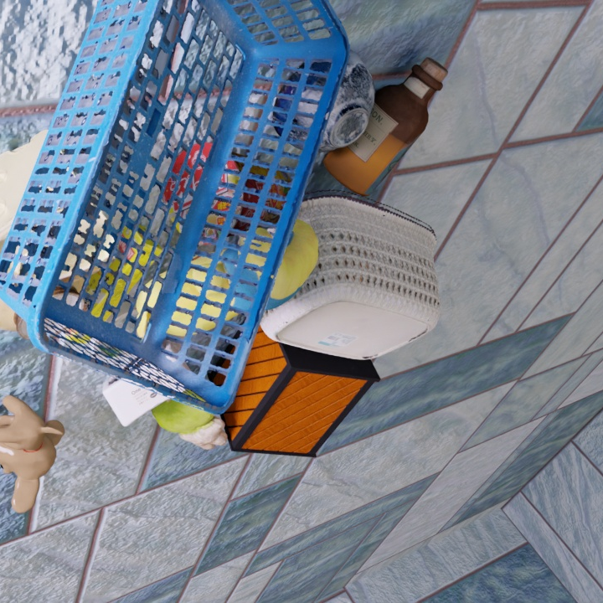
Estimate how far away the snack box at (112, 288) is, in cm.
83.5
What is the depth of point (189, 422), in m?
1.010
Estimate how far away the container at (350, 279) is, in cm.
92.5
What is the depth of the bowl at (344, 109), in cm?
79.3
